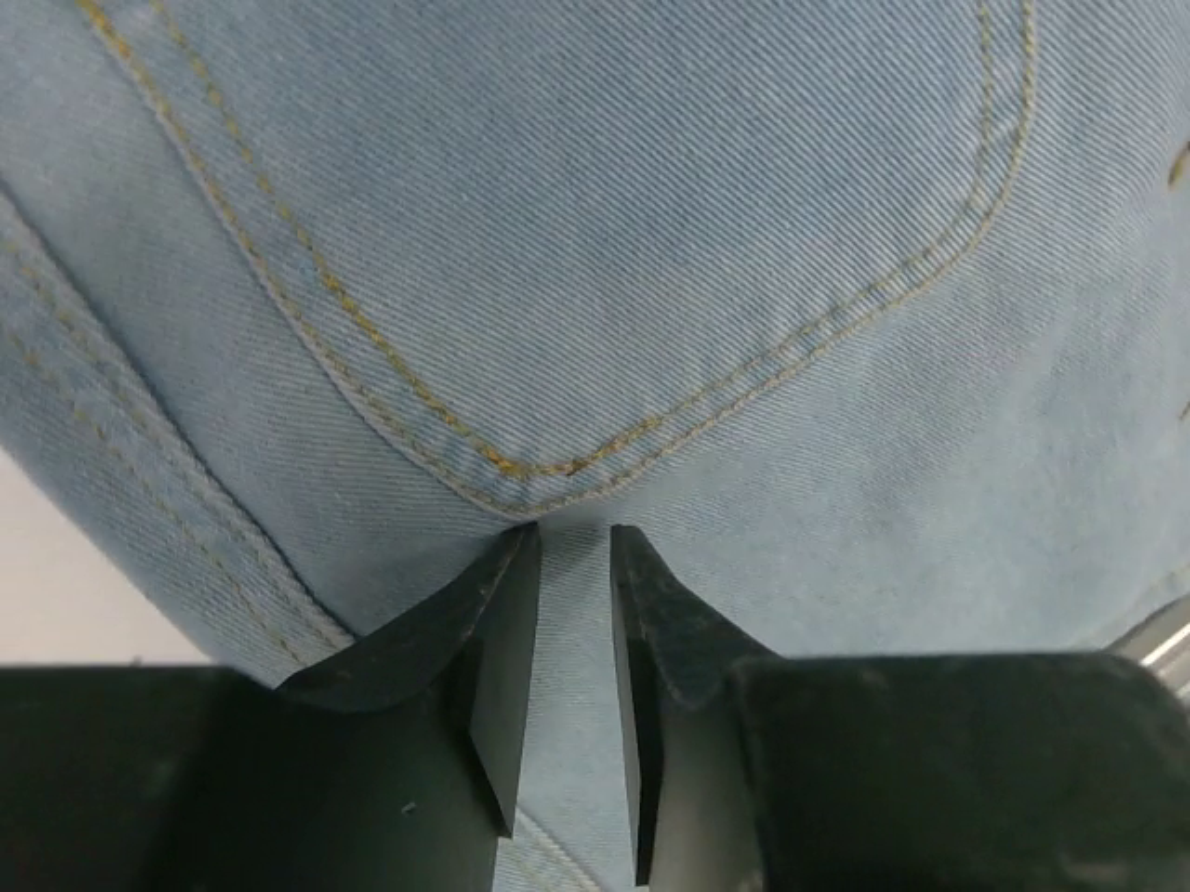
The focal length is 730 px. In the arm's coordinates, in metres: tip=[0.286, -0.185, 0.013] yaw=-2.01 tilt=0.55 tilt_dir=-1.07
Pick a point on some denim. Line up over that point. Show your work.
Denim: at (804, 288)
Spot straight below the gripper: (565, 525)
Offset right in the picture ~ 0.048 m
Offset up in the picture ~ 0.047 m
Picture right, in the arm's axes = (cos(yaw), sin(yaw)) = (cos(-2.01), sin(-2.01)) = (-0.425, -0.905)
Picture up, in the arm's axes = (-sin(yaw), cos(yaw)) = (0.905, -0.425)
Move = offset right * picture right + offset up * picture up = 0.048 * (-0.425, -0.905) + 0.047 * (0.905, -0.425) = (0.022, -0.063) m
Target = tip + move = (0.286, -0.185) + (0.022, -0.063) = (0.308, -0.248) m
Distance to move = sqrt(0.022**2 + (-0.063)**2) = 0.067 m
Lined up already (within 0.02 m)? 0.067 >= 0.02, so no
